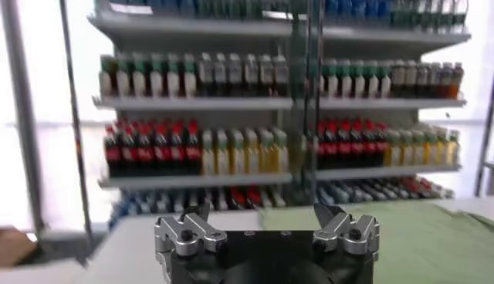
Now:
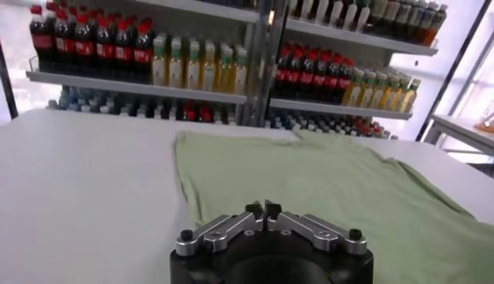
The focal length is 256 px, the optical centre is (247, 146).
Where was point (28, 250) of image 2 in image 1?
out of view
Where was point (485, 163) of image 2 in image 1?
out of view
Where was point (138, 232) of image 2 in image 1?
out of view
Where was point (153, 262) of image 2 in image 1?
out of view
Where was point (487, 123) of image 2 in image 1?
out of view
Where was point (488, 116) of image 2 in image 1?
out of view
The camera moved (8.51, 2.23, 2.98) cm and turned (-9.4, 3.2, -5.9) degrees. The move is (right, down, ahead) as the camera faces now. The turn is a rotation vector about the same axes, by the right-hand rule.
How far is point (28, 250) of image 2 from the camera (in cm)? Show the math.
Same point in image 1: out of view, so can't triangulate
Estimated depth ~ 28.5 cm
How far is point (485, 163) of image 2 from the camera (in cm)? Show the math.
Same point in image 1: out of view, so can't triangulate
Estimated depth ~ 264.3 cm
